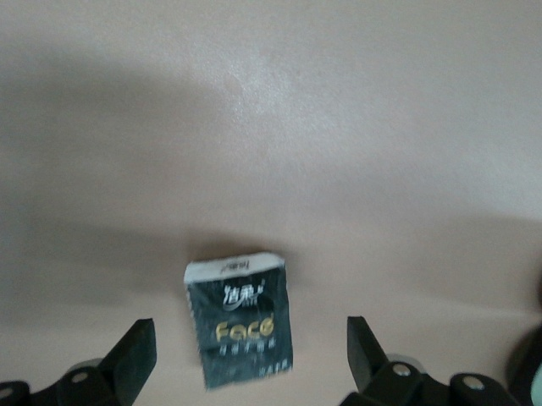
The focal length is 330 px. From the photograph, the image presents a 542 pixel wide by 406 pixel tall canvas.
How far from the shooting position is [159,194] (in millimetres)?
167

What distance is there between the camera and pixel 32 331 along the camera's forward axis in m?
0.172

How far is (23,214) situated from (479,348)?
1.051 feet

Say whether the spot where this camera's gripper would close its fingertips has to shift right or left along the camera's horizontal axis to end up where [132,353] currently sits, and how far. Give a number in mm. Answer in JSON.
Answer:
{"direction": "left", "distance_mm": 43}

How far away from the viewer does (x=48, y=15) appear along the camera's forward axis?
5.35 inches

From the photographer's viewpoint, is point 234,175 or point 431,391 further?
point 234,175

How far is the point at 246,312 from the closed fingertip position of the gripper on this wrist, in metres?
0.009

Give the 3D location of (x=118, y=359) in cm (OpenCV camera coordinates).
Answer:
(-5.5, 5.5, 11.5)

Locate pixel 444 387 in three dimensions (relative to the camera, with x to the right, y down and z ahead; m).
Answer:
(0.054, 0.058, 0.102)

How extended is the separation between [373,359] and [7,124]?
7.05 inches

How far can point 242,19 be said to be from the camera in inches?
6.02

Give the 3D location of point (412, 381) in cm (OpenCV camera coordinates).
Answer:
(4.2, 5.4, 9.8)

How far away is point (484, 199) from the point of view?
216mm

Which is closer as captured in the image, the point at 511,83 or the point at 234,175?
the point at 234,175

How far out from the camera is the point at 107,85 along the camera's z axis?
14.8 cm

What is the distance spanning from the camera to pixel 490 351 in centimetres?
26.2

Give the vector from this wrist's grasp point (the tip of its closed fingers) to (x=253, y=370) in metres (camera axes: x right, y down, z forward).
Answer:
(0.000, 0.034, 0.020)

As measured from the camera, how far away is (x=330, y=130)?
178 millimetres

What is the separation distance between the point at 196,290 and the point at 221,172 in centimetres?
6.1

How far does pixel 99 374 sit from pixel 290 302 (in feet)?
0.392

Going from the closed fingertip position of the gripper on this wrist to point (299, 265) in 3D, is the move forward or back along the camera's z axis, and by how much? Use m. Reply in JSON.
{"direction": "forward", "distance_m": 0.034}

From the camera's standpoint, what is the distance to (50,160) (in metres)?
0.151

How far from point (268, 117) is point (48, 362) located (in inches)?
7.05

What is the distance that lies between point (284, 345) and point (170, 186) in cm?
10.8

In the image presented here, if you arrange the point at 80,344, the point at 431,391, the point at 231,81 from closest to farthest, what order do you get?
1. the point at 431,391
2. the point at 231,81
3. the point at 80,344

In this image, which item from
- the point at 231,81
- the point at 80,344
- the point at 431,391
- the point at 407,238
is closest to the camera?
the point at 431,391

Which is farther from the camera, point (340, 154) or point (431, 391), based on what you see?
point (340, 154)
